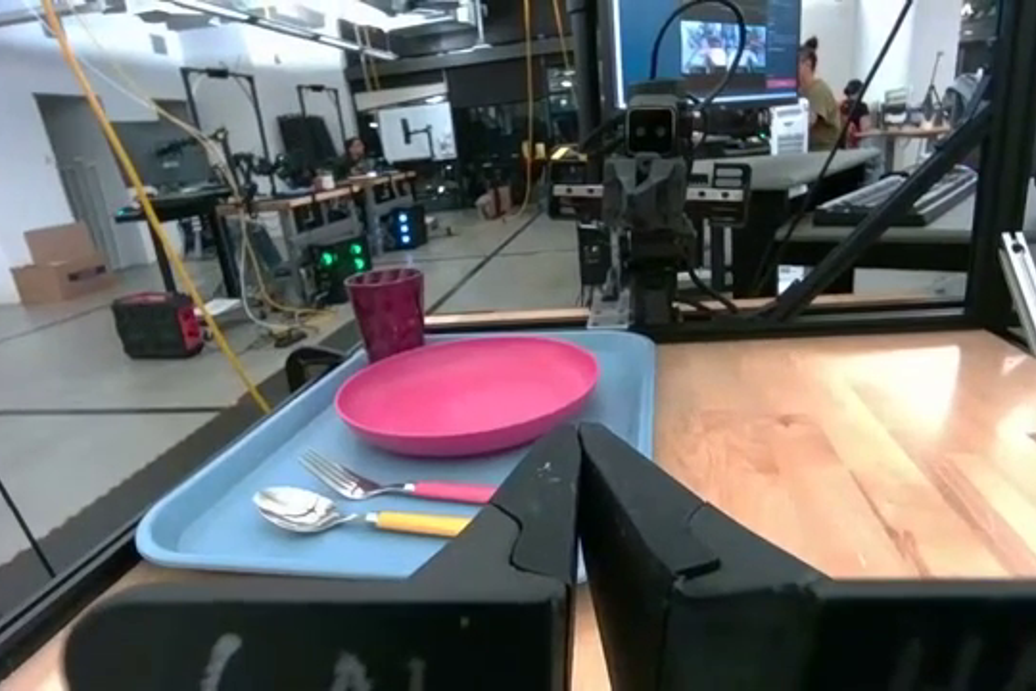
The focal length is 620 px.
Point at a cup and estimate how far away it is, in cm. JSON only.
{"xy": [386, 288], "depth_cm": 68.5}
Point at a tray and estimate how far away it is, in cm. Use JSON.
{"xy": [202, 530], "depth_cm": 45.4}
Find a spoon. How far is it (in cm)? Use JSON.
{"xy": [296, 509], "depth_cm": 43.7}
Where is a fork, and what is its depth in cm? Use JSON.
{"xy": [348, 482], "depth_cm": 49.5}
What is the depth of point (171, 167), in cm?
459.3
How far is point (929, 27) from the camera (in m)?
4.862
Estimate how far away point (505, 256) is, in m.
5.305
